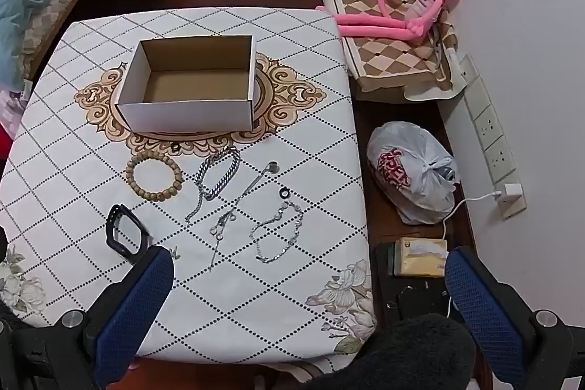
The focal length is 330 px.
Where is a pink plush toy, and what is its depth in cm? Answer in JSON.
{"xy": [427, 5], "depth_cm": 81.8}
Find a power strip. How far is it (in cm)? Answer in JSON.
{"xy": [490, 135], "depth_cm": 72.4}
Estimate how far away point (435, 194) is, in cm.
78.2
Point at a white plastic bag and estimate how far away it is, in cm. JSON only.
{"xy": [416, 171], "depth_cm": 75.4}
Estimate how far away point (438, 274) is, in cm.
73.8
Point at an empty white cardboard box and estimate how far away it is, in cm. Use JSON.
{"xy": [190, 85], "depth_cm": 46.9}
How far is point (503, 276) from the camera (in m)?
0.65
